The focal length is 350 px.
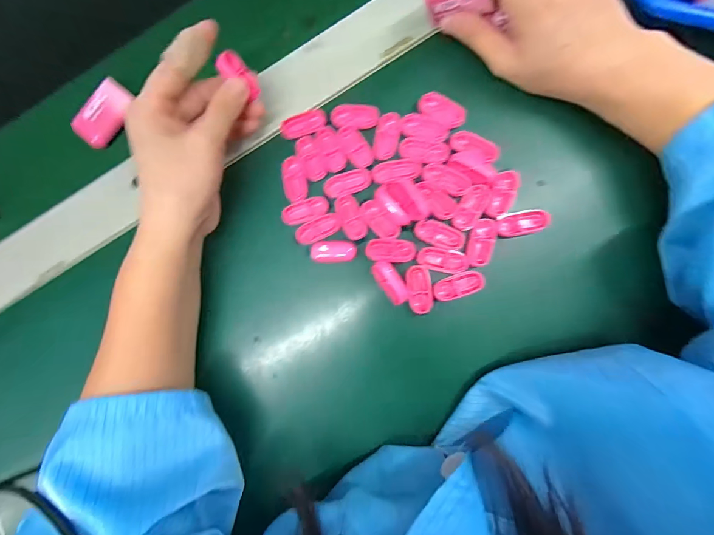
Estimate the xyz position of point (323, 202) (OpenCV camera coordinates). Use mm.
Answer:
(-25, -50, 262)

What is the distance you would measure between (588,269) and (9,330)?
46.9 centimetres

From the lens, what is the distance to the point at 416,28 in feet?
0.90

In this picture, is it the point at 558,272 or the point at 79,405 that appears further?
the point at 558,272

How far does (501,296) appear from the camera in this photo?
31.7 cm

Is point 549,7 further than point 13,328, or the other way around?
point 13,328

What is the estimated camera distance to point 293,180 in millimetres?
261

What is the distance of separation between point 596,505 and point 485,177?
192mm

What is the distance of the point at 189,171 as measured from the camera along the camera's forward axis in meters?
0.20

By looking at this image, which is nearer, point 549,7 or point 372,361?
point 549,7

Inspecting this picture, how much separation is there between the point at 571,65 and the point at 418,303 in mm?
180

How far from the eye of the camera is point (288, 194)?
261 millimetres

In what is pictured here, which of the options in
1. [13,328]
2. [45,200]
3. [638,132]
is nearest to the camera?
[638,132]

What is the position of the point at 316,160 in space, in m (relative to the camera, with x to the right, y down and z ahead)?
(-0.031, -0.082, 0.262)

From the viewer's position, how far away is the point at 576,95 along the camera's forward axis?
239mm

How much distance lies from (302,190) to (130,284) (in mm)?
131

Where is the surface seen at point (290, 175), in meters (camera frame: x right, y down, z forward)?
(-0.050, -0.070, 0.260)

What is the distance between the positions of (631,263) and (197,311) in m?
0.31

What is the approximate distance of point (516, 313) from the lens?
0.31 m

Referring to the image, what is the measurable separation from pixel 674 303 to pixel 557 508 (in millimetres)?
156

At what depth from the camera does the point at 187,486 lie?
7.94 inches

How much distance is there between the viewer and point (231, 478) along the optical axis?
0.23m

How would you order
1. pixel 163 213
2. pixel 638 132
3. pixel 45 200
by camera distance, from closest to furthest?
pixel 163 213, pixel 638 132, pixel 45 200
